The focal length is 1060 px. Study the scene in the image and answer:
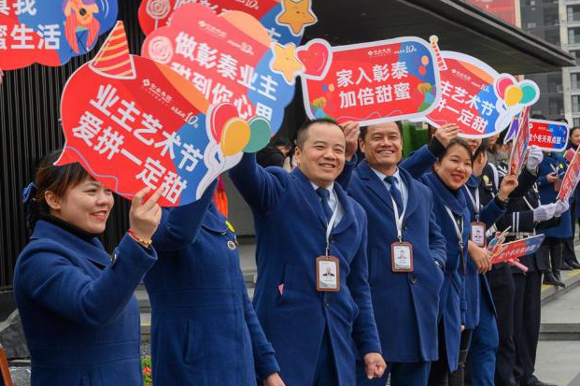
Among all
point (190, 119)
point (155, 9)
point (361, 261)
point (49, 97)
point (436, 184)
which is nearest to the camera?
point (190, 119)

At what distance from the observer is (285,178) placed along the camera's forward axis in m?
4.33

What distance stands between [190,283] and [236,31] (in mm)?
865

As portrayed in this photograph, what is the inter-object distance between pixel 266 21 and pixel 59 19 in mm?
1133

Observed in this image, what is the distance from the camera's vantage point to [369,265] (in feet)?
16.6

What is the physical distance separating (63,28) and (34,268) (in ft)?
2.58

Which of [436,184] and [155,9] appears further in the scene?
[436,184]

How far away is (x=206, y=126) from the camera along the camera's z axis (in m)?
3.08

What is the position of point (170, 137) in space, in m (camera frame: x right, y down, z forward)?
(-0.34, -0.16, 3.00)

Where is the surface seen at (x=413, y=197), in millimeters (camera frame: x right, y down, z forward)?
(592, 22, 5215)

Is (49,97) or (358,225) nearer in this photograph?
(358,225)

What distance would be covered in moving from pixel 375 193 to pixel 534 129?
369 cm

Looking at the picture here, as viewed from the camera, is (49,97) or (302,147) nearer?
(302,147)

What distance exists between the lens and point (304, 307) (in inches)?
167

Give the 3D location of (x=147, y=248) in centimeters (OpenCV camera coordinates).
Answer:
(-37, 14, 272)

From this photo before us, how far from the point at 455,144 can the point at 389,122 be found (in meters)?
0.96

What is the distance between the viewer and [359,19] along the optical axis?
16.6 m

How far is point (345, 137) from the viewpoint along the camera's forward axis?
14.9ft

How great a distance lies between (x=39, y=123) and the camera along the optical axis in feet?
38.6

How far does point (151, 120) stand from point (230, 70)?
455mm

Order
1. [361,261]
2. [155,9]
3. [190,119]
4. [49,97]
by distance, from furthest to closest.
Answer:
1. [49,97]
2. [361,261]
3. [155,9]
4. [190,119]

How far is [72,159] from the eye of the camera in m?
2.88

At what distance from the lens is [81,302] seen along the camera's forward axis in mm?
2754
